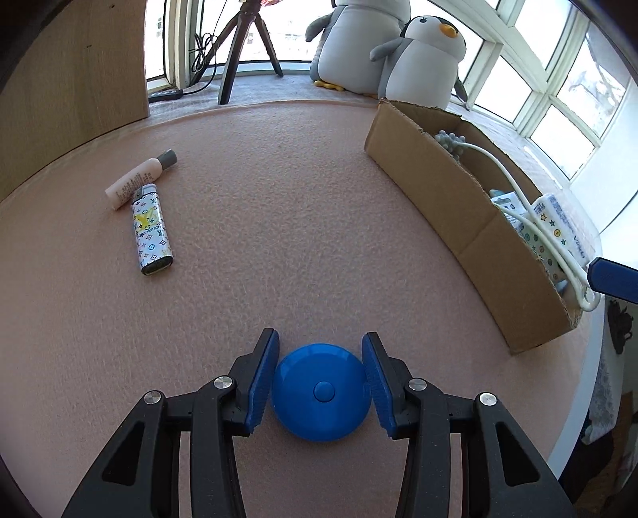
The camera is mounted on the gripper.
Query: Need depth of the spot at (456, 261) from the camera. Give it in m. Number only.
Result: 0.184
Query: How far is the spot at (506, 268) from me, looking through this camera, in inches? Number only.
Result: 5.5
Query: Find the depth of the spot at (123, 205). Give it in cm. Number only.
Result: 14.9
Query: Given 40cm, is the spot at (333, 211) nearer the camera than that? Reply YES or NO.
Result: YES
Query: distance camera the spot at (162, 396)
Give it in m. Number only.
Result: 0.064
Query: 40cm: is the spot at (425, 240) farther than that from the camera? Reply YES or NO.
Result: NO
